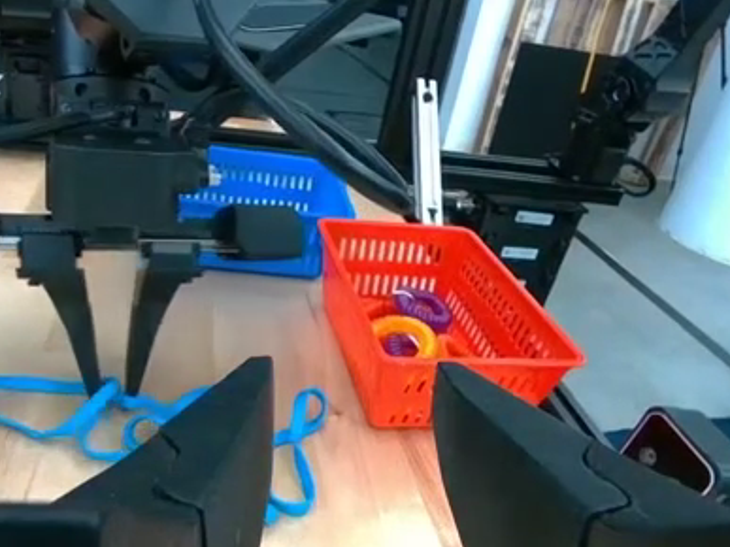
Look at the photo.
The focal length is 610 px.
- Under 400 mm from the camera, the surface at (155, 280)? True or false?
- True
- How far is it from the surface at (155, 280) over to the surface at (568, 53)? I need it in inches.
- Just about 122.6 in.
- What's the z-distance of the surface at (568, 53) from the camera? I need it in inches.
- Around 118.8 in.
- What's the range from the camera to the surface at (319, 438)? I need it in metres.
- The surface at (319, 438) sits about 0.316 m away.
